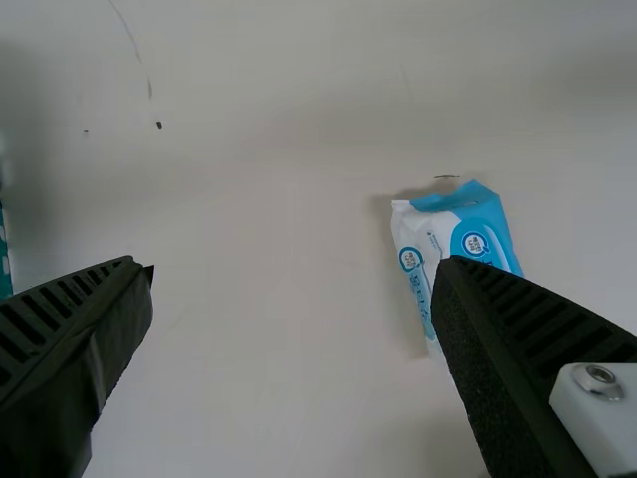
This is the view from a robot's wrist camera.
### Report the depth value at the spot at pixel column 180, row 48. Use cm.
34.2 cm.

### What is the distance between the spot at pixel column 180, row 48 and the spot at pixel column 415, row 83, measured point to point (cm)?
21.7 cm.

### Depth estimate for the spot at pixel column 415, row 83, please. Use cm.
36.9 cm.

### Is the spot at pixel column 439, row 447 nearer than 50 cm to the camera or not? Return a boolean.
True

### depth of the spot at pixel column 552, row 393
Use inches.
2.6 in.

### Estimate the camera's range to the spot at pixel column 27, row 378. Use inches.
2.6 in.

